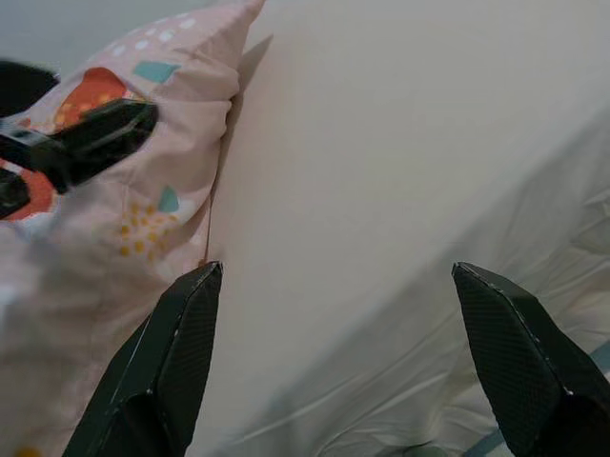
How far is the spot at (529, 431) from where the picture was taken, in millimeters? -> 76 millimeters
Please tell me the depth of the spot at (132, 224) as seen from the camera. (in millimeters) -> 292 millimeters
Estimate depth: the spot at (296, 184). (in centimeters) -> 31.2 centimeters
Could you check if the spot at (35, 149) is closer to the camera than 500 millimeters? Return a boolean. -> true
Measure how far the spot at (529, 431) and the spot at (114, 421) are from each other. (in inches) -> 3.0 inches
